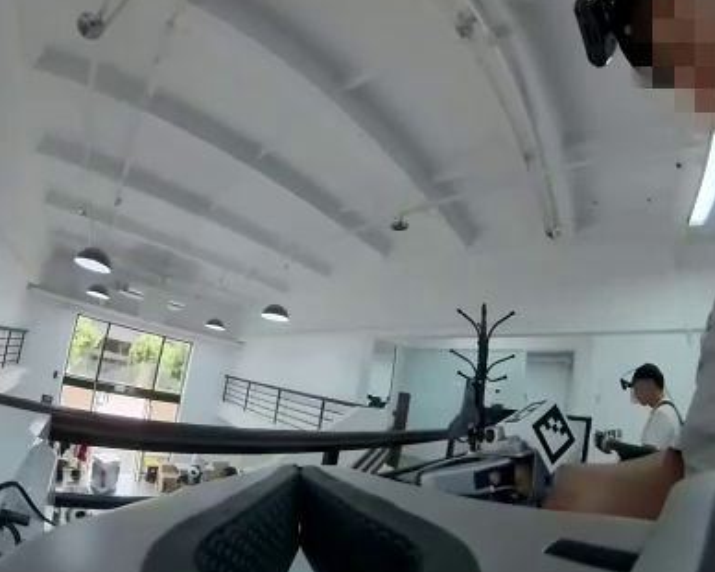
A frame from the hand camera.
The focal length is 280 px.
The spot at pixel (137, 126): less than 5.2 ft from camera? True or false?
False
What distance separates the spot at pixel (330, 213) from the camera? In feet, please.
13.3 ft
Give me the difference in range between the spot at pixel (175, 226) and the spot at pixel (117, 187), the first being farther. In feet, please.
3.7 ft
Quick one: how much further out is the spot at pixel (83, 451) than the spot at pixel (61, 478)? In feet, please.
3.0 ft
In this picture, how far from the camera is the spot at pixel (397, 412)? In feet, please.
13.4 ft
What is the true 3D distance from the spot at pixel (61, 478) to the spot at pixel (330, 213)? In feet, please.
25.3 ft
